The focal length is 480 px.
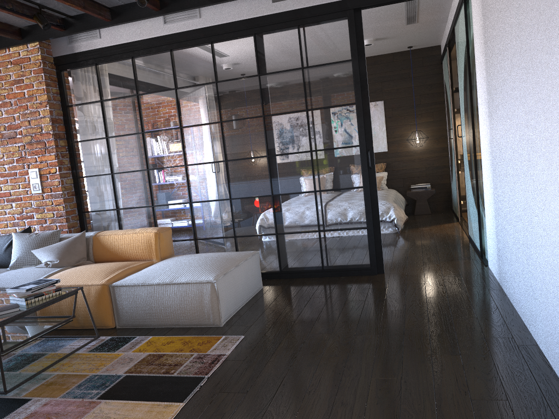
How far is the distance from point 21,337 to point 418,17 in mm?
5593

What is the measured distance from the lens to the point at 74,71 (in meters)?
5.01

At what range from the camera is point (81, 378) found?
110 inches

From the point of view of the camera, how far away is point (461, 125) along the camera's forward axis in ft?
18.1

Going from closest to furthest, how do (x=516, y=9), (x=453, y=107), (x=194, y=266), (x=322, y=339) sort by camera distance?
(x=516, y=9) → (x=322, y=339) → (x=194, y=266) → (x=453, y=107)

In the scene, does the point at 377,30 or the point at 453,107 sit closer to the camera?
the point at 377,30

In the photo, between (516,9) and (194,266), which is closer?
(516,9)

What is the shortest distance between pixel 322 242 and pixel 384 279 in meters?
0.66

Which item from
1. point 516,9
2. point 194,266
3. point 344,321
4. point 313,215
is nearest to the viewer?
point 516,9

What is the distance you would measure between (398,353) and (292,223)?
2.09 m

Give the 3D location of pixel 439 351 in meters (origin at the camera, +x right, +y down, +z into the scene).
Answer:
(0.88, 0.76, 2.66)

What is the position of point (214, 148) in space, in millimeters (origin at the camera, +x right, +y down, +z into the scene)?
(-629, -623, 4710)

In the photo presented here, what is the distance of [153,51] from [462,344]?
3.81 metres

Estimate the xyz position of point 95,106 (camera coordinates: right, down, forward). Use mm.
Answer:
(-1895, -1099, 4994)

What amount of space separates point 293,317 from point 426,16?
4.47 m

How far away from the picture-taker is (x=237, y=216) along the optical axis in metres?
4.74

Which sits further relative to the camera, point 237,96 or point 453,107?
point 453,107

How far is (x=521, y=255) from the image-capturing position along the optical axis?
9.43 feet

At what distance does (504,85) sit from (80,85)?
13.2ft

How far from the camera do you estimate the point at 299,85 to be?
441 centimetres

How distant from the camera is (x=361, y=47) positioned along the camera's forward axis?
4.26 metres

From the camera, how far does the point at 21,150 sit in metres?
5.06

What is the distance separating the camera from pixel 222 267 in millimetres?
3745
